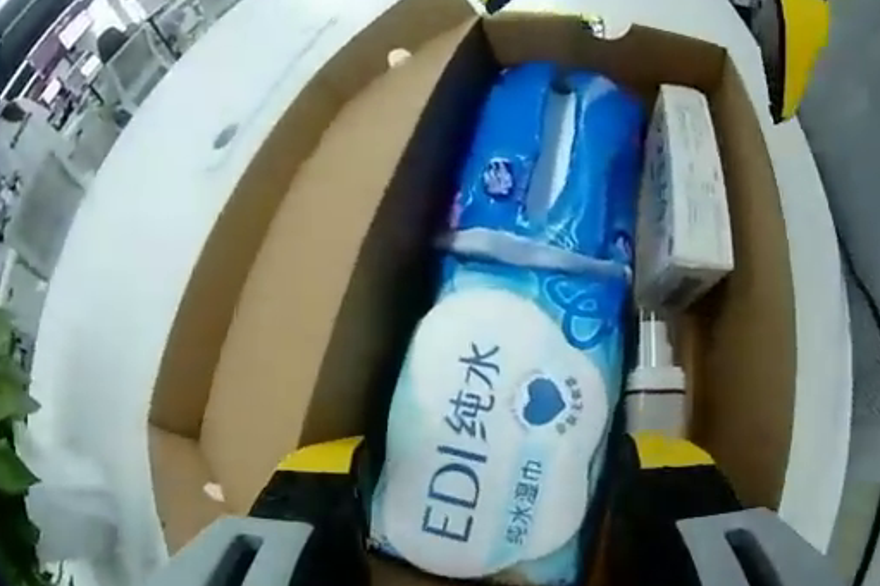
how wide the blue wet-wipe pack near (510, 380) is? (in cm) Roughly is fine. Roughly 7cm.
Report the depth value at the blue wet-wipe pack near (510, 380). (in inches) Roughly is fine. I'd estimate 5in.
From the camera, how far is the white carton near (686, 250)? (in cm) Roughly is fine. 13cm, roughly.
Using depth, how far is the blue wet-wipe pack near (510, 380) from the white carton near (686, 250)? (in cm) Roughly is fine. They're about 9cm apart.
